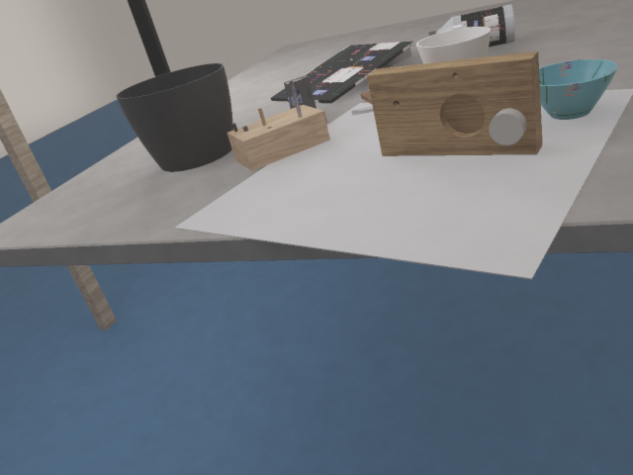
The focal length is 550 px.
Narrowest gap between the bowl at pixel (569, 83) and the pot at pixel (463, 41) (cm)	23.7
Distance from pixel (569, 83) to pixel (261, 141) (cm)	37.9
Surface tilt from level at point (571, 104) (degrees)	59
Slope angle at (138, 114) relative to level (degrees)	84
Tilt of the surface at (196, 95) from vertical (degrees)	4
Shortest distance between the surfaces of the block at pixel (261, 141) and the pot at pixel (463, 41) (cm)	25.2
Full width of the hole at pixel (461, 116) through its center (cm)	4.8
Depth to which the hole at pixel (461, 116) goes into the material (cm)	1.3
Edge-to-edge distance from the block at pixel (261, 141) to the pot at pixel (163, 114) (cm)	2.9
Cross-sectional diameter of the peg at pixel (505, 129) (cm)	3.3
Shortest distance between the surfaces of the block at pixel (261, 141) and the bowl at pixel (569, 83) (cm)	25.2
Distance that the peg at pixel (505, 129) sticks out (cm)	1.5
